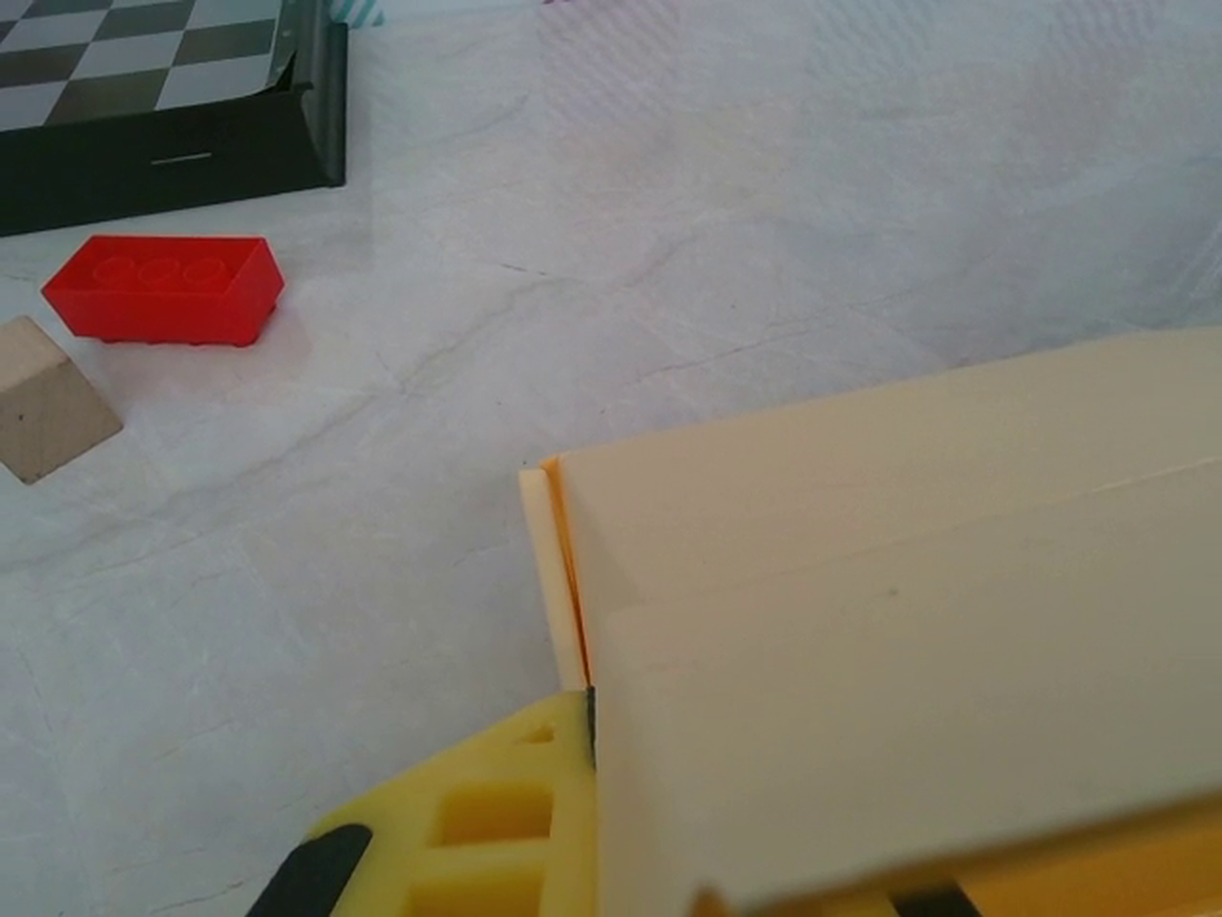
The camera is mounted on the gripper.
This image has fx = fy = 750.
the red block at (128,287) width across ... 0.036 metres
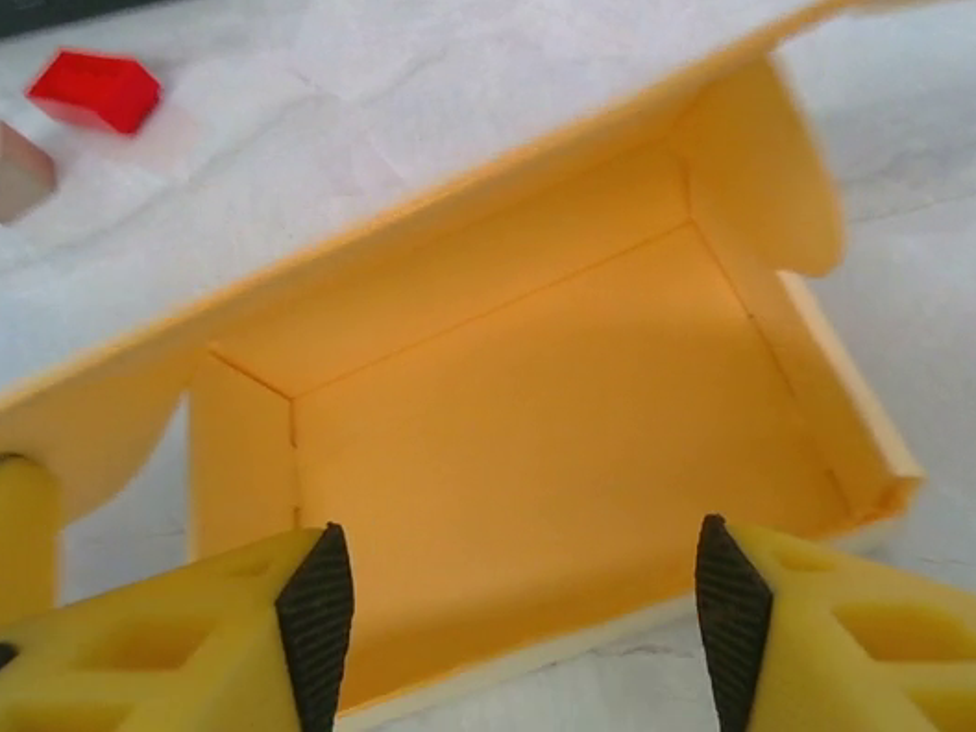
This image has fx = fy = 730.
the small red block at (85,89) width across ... 0.035 metres
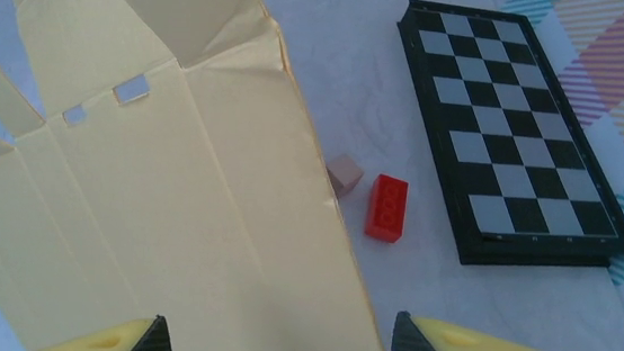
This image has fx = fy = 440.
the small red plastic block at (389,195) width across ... 0.036 metres
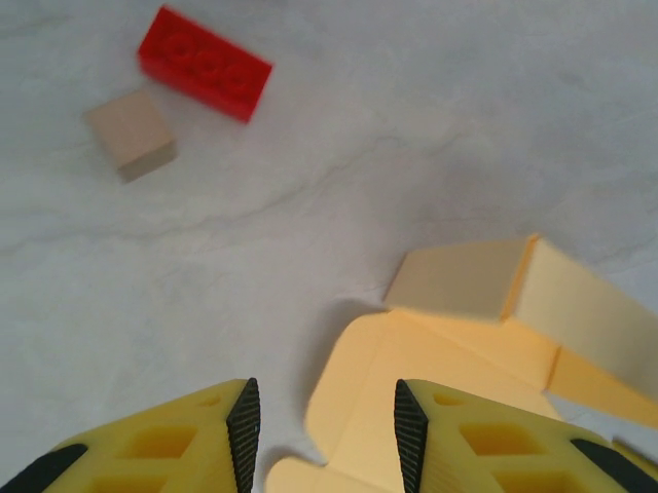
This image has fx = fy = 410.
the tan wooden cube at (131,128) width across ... 0.030 metres
